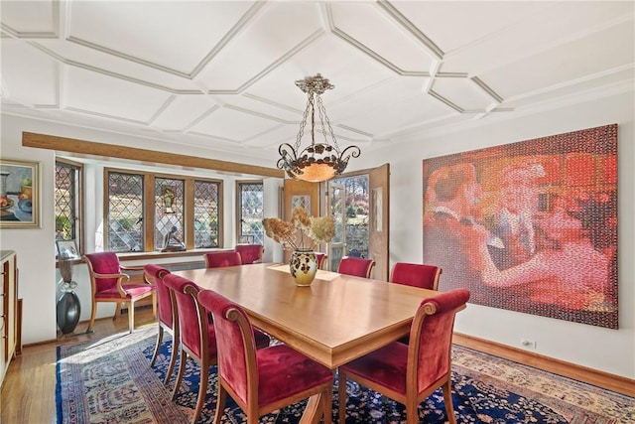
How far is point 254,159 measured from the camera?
5.02 m

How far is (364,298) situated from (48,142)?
364 cm

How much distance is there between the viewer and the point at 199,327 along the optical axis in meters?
2.03

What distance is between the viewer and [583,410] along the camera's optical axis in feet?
7.01

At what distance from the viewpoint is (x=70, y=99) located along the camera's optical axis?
9.10 feet

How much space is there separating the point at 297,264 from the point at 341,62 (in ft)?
5.02

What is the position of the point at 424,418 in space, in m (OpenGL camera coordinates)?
(0.71, -1.36, -2.04)

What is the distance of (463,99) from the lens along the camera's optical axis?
2820 millimetres

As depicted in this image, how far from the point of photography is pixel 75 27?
1.73 m

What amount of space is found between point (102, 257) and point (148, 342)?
4.33ft

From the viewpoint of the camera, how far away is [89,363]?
2.83m

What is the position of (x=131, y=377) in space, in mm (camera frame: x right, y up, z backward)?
(-1563, -1392, -2594)

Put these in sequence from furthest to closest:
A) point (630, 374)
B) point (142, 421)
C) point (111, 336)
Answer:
point (111, 336) > point (630, 374) > point (142, 421)

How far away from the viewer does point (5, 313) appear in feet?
7.98

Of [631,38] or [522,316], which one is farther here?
[522,316]

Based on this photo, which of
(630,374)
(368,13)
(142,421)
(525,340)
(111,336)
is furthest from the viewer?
(111,336)

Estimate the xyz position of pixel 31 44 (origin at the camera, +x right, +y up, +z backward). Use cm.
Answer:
(-176, 103, -190)

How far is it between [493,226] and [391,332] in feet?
7.21

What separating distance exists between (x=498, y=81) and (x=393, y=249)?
2.38 m

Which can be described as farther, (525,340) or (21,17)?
(525,340)

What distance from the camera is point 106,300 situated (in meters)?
3.71

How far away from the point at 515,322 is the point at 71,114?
4955 millimetres

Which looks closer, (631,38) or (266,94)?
(631,38)
